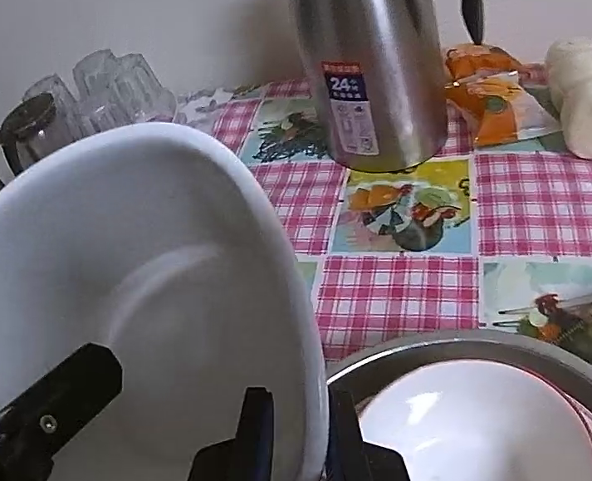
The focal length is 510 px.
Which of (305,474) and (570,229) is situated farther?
(570,229)

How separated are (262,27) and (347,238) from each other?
33.5 centimetres

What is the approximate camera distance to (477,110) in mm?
452

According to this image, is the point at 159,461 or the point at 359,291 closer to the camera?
the point at 159,461

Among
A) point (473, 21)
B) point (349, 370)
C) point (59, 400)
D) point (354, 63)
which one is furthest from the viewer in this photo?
point (354, 63)

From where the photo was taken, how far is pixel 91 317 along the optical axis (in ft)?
0.542

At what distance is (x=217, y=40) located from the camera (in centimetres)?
63.3

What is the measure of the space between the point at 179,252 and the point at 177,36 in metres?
0.559

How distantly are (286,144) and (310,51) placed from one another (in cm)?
14.3

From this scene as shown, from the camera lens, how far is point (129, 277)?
0.552 feet

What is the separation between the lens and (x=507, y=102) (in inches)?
17.10

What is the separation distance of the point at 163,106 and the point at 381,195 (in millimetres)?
334

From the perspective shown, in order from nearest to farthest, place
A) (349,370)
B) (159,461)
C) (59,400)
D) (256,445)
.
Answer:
(256,445), (59,400), (159,461), (349,370)

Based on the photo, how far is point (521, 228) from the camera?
0.385 metres

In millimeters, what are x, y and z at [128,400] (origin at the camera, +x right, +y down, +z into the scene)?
(-57, 54, 161)

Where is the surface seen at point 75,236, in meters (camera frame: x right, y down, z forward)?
(-0.068, -0.002, 0.148)

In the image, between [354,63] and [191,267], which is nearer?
[191,267]

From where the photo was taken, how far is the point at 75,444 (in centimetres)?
14.4

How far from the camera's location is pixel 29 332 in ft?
0.481

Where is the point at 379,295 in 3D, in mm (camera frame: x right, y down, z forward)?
(63, 41, 380)

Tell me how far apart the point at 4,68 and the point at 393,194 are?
0.678 m

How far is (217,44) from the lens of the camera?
2.089ft

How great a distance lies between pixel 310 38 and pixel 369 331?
240mm
